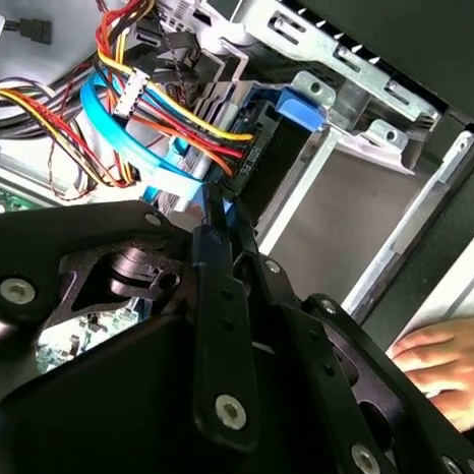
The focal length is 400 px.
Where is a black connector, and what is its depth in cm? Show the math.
Position in the image: (36, 30)
Edge pixels: (19, 30), (51, 32)
Span in the image = sqrt((51 - 19)^2 + (32 - 30)^2) = 32 px
Real span: about 2.0 cm
Distance from the camera = focal length * real span / span in the image = 400 * 2.0 / 32 = 25.0 cm
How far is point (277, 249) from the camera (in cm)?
30.2
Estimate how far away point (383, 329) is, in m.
0.167
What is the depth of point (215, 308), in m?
0.087
